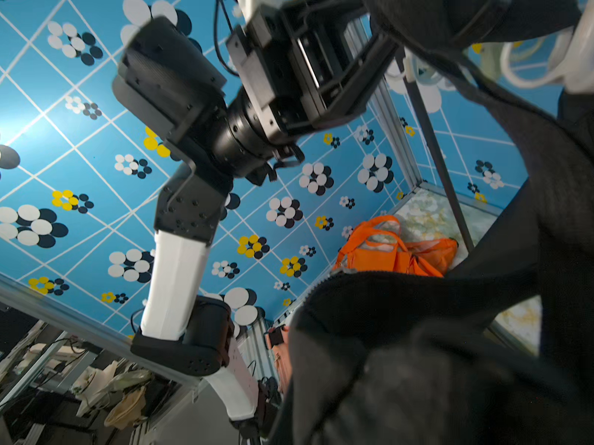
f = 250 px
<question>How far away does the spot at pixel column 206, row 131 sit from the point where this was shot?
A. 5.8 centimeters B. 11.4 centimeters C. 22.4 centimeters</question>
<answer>C. 22.4 centimeters</answer>
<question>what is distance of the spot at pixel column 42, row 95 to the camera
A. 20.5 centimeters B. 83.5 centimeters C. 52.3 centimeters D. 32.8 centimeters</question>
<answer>C. 52.3 centimeters</answer>
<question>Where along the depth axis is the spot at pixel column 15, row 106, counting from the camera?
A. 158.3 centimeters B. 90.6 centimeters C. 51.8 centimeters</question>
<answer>C. 51.8 centimeters</answer>
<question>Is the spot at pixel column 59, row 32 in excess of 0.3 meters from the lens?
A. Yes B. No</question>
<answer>A. Yes</answer>
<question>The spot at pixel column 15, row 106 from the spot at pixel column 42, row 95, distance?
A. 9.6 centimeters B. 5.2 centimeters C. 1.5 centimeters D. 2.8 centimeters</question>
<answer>B. 5.2 centimeters</answer>
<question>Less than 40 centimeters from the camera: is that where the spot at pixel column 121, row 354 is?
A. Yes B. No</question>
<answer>B. No</answer>
